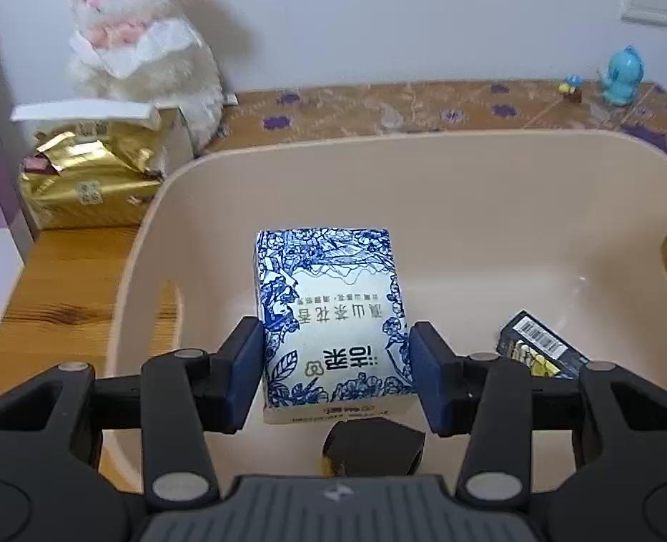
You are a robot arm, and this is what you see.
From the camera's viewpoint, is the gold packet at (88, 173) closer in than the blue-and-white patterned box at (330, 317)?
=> No
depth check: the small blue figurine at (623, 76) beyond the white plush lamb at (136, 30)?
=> Yes
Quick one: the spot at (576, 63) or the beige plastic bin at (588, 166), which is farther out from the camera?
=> The spot at (576, 63)
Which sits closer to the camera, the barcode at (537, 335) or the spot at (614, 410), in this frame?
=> The spot at (614, 410)
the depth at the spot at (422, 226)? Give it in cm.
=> 33.0 cm
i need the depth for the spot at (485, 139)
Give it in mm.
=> 295 mm
